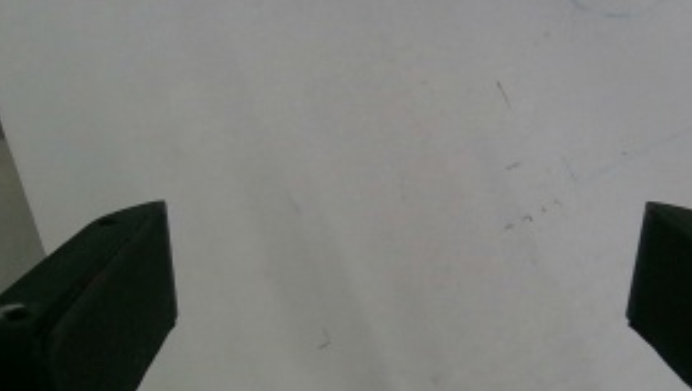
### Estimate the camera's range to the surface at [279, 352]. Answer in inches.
9.6 in, roughly.

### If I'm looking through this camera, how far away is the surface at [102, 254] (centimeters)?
It's about 7.6 cm away.

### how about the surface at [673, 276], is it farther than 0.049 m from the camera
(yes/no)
yes

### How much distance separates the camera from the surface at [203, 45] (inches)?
Maybe 10.8 in.

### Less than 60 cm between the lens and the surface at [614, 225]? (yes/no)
yes

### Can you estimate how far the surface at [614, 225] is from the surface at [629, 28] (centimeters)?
That's roughly 11.6 cm.

